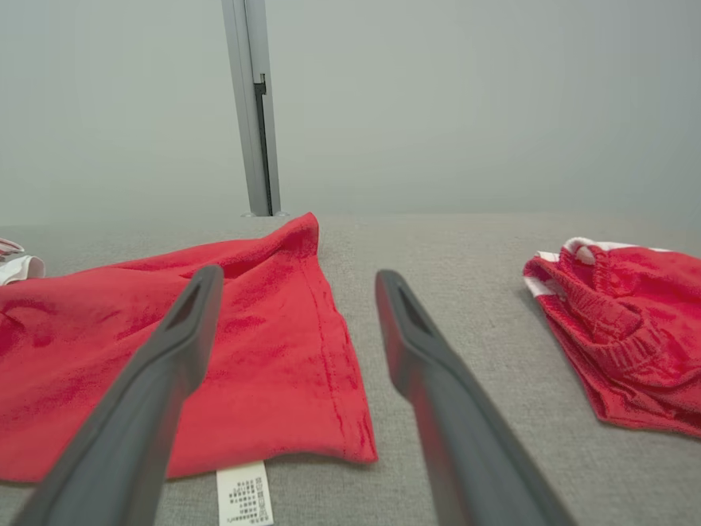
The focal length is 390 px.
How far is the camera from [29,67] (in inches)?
24.42

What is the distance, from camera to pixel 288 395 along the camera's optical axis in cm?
22.5

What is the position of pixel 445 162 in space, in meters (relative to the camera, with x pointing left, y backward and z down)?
(-0.170, -0.728, -0.183)

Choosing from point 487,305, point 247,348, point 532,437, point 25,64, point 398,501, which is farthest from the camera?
point 25,64

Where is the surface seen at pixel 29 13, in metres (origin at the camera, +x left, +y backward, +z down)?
(0.546, -0.579, -0.430)

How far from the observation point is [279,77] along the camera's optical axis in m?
0.653

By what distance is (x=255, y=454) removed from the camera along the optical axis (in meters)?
0.194

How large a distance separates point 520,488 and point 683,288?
12.20 inches

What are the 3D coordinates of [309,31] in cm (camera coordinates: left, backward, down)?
(6.6, -61.8, -37.6)

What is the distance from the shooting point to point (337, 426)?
0.203 m

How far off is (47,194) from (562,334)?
93.0 centimetres

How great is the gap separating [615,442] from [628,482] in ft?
0.071

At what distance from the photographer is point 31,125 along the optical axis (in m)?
0.673

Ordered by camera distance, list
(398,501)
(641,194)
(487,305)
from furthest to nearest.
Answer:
(641,194)
(487,305)
(398,501)

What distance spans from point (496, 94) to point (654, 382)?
0.572 metres

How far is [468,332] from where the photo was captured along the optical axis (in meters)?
0.282

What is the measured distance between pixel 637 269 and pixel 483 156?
1.544ft

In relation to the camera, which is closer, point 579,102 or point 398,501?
point 398,501

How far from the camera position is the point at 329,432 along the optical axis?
20.0 cm

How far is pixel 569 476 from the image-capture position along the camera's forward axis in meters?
0.201

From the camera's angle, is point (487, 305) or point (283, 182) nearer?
point (487, 305)

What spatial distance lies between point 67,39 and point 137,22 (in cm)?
13.6

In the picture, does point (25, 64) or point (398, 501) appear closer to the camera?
point (398, 501)
